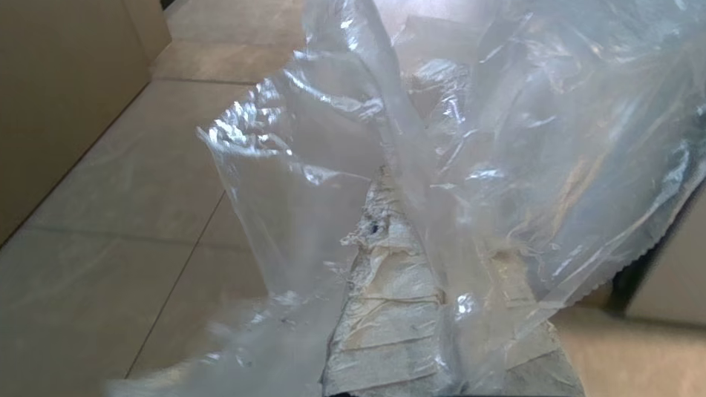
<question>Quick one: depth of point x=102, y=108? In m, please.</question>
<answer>It's about 1.273 metres away.</answer>
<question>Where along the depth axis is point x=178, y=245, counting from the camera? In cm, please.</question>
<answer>Somewhere near 100.2 centimetres.</answer>
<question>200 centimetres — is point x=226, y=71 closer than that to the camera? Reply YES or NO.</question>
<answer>YES</answer>
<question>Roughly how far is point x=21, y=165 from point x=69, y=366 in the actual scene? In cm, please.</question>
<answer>Looks like 46.8 centimetres.</answer>
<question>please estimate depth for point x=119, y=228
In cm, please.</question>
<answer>Roughly 104.5 centimetres.</answer>
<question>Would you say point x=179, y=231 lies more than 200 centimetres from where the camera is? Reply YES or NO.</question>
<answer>NO</answer>
